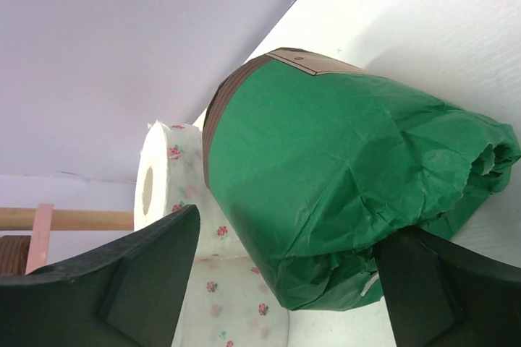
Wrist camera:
- the white roll located at [170, 186] L/R of the jaws: left
- left or right from the gripper to the green-wrapped roll located at [347, 159]: right
- the white roll located at [170, 186] depth along approach from the jaw tips (cm): 4.9
